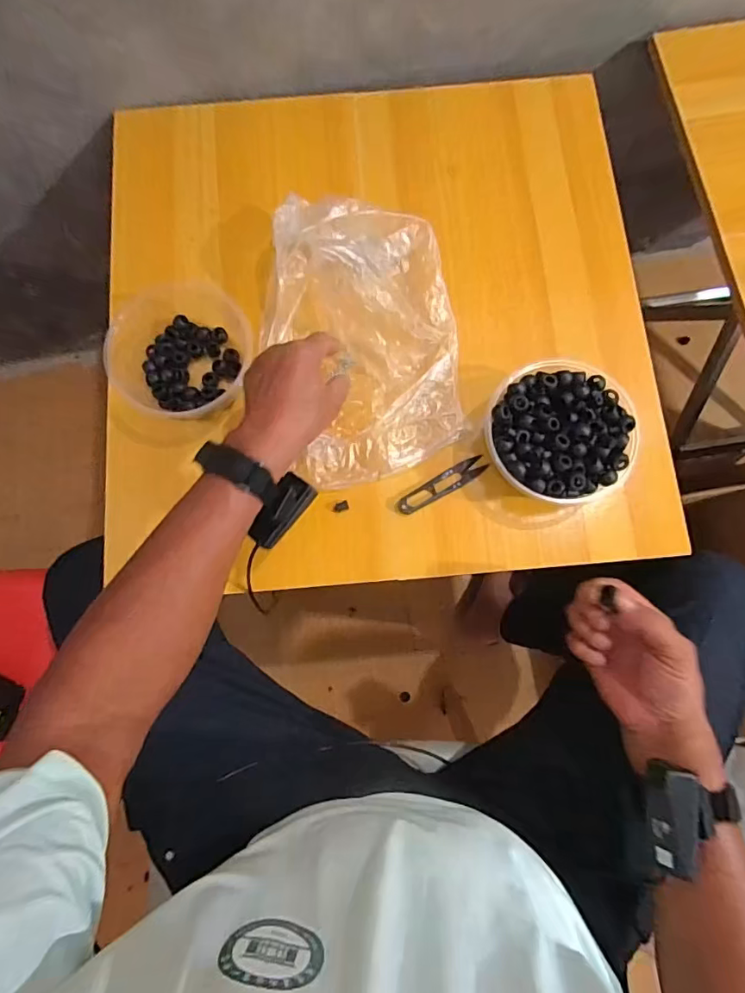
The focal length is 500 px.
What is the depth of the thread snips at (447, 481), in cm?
52.2
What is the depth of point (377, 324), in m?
0.476
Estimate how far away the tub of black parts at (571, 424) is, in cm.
50.0
